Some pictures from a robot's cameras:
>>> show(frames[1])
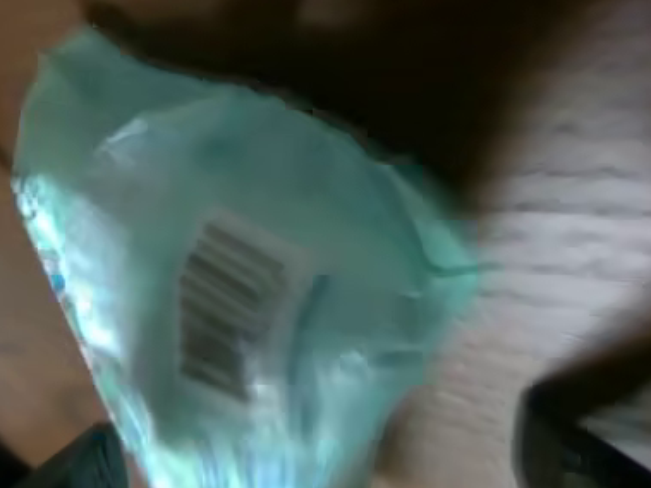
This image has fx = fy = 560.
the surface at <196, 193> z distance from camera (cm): 7.0
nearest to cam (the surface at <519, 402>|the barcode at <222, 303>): barcode at <222, 303>
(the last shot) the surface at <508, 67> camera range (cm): 6.4
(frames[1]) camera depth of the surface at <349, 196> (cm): 6.9
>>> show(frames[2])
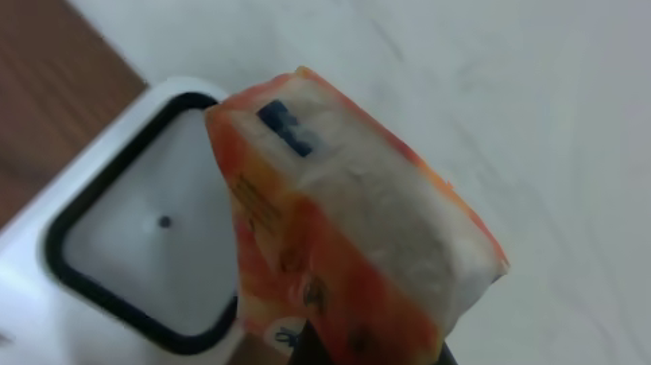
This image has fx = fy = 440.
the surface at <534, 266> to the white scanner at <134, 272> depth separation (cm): 9.0
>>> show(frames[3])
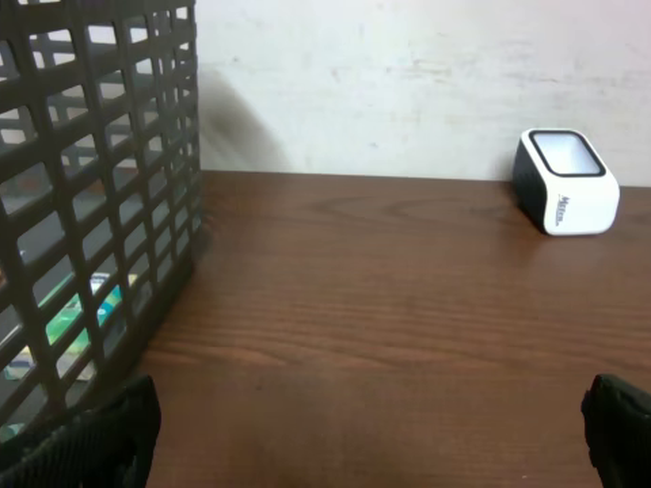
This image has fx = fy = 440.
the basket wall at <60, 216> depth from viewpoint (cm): 20.4
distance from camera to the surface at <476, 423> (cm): 27.0
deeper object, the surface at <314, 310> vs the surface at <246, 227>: surface at <246, 227>
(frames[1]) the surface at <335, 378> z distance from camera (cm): 6.8
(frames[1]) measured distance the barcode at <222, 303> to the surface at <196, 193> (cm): 1.4
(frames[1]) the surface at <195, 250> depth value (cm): 7.0
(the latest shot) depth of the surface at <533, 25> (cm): 50.2
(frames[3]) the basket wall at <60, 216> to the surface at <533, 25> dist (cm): 53.3
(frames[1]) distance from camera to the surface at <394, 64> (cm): 7.1
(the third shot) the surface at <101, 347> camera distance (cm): 25.4
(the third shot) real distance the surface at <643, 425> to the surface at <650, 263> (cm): 45.6
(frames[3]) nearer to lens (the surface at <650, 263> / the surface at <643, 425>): surface at <643, 425>
